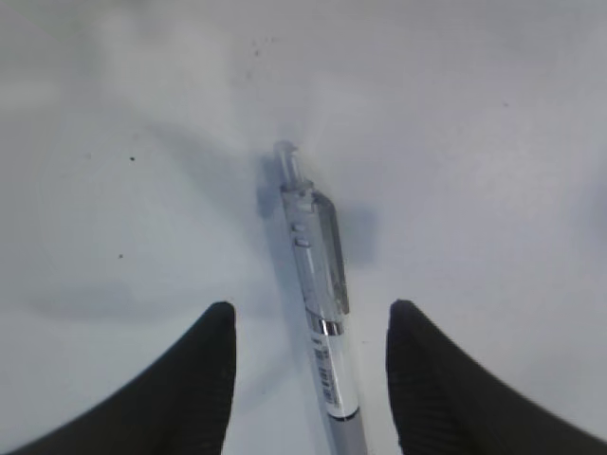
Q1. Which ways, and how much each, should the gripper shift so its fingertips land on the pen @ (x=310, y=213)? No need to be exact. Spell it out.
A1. Zero centimetres to the left / two centimetres up / three centimetres forward.

